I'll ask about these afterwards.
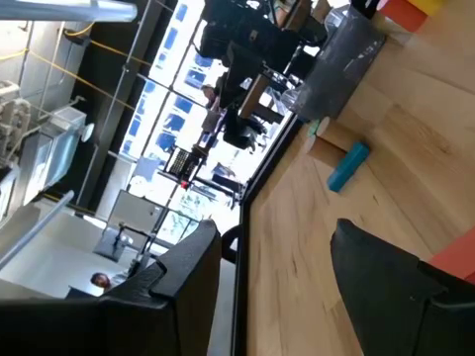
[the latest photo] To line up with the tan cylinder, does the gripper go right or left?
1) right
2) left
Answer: 1) right
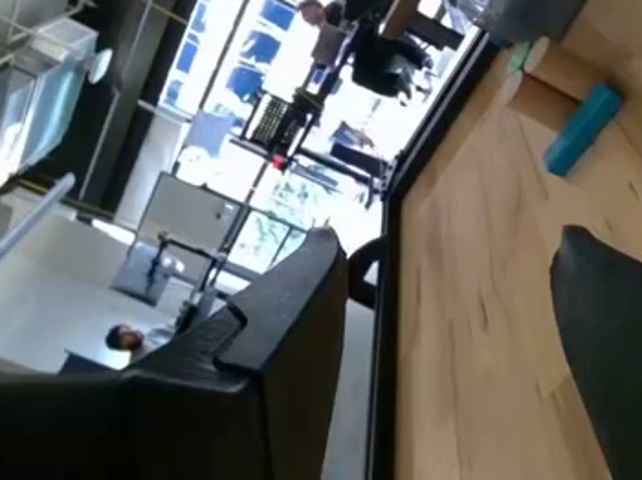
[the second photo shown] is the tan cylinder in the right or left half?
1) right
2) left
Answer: 1) right
